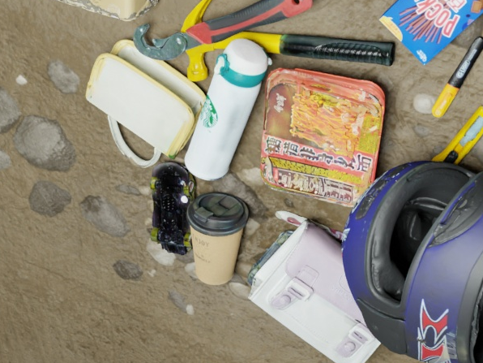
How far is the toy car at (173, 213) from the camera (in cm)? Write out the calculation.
Edge pixels: (173, 161), (173, 253)
Real span across the view: about 14.4 cm
Span in the image = 253 - 161 = 92 px
Focal length: about 740 px
Depth = focal length * real span / span in the image = 740 * 14.4 / 92 = 115.8 cm
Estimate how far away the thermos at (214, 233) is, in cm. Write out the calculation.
Edge pixels: (224, 192), (201, 282)
Real span across the view: about 14.1 cm
Span in the image = sqrt((224 - 201)^2 + (282 - 192)^2) = 93 px
Depth = focal length * real span / span in the image = 740 * 14.1 / 93 = 112.2 cm
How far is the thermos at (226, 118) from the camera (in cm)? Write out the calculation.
Edge pixels: (251, 40), (199, 179)
Real span across the view: about 20.4 cm
Span in the image = sqrt((251 - 199)^2 + (179 - 40)^2) = 148 px
Depth = focal length * real span / span in the image = 740 * 20.4 / 148 = 102.0 cm
